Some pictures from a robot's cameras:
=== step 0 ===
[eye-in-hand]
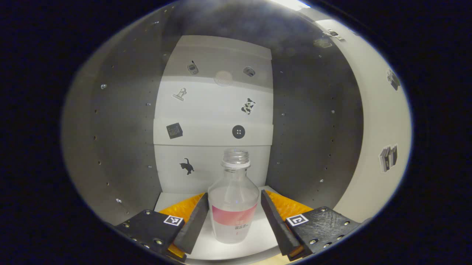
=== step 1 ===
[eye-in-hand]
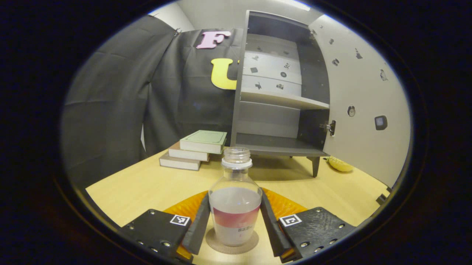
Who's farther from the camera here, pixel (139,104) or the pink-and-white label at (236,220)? pixel (139,104)
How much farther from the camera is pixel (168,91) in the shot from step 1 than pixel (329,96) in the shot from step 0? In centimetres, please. 57.1
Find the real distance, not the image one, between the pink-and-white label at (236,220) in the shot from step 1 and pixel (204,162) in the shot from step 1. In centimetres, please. 46.3
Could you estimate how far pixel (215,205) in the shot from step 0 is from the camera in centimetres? 10.9
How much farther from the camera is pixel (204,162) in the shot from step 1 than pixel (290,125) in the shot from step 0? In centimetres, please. 22.9
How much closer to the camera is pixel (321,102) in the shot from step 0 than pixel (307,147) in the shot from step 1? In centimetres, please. 22.6
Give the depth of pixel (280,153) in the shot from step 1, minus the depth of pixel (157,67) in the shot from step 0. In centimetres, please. 16.9
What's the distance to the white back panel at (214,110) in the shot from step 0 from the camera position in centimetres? 31.1
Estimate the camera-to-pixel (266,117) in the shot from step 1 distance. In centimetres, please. 61.3
